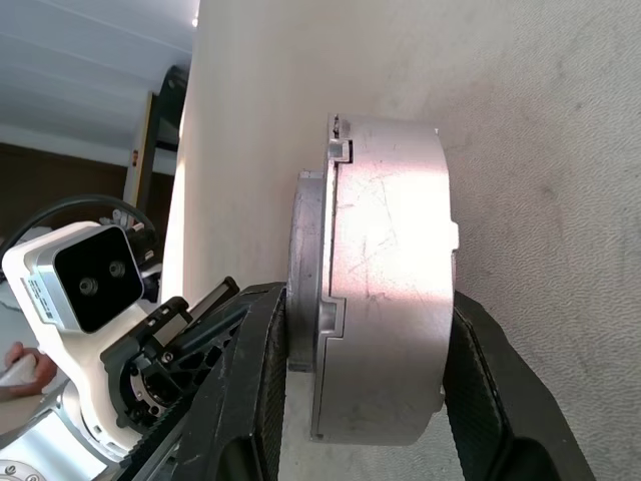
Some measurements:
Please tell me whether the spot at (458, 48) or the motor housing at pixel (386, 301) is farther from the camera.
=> spot at (458, 48)
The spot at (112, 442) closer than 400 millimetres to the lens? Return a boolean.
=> True
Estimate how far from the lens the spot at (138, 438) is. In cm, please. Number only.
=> 17.3
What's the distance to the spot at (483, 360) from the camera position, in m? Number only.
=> 0.069
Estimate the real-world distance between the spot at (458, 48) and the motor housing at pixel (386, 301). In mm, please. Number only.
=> 104
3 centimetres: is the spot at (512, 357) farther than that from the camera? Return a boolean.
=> True
